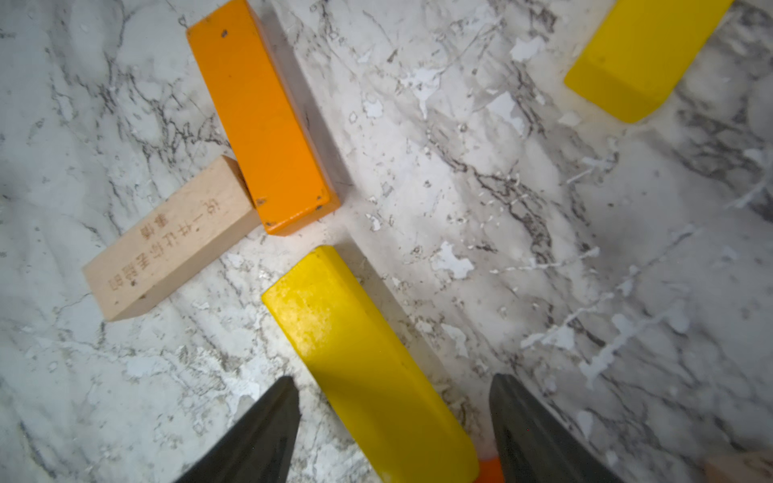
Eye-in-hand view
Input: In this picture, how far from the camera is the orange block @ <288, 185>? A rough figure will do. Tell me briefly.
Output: Approximately 10 centimetres.
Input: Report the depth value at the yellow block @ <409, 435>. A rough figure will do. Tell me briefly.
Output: 9 centimetres, roughly.
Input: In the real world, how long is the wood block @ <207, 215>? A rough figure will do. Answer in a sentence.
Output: I make the wood block @ <207, 215> about 7 centimetres.
